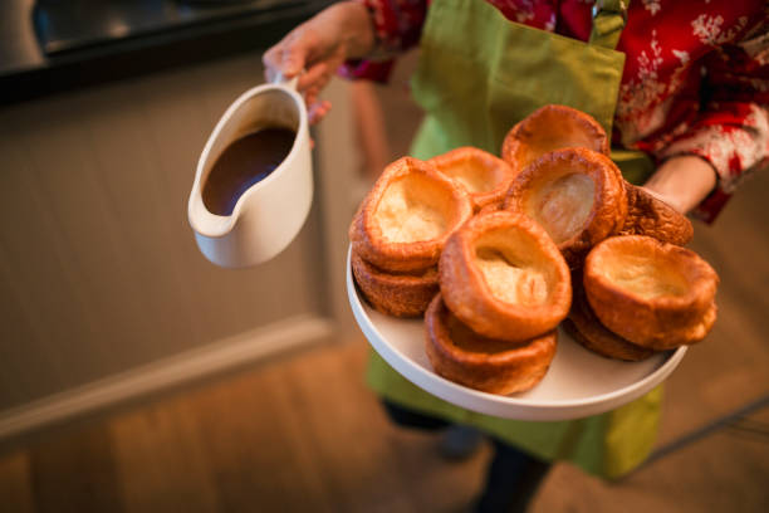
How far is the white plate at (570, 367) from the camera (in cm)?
56.5
